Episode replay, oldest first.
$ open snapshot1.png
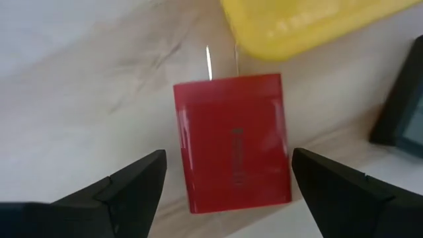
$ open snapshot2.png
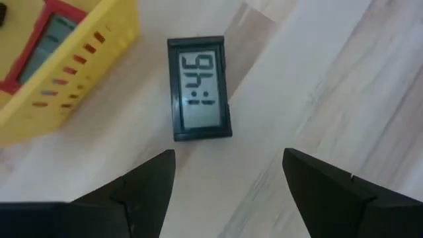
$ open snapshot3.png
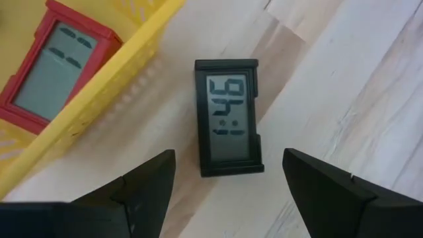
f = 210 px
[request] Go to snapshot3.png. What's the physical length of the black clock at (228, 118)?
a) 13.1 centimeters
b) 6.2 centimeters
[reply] b)
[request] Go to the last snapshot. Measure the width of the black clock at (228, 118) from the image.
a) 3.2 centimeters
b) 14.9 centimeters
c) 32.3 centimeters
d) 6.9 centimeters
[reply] a)
